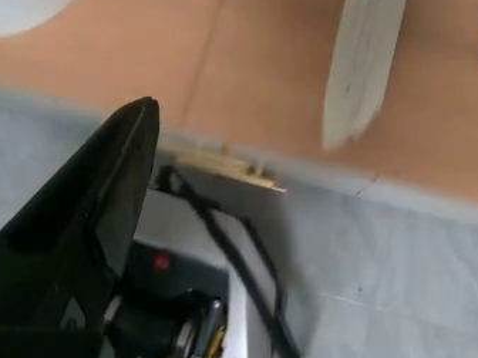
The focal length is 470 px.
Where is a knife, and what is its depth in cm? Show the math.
Location: (369, 16)
Edges: (345, 3), (402, 16)
Span in pixels = sqrt((402 - 345)**2 + (16 - 3)**2) = 58 px
True span ~ 3.8 cm
Depth = focal length * true span / span in pixels = 470 * 3.8 / 58 = 30.8 cm
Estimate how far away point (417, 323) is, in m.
0.988
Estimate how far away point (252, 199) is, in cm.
102.9
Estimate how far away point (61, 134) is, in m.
1.086
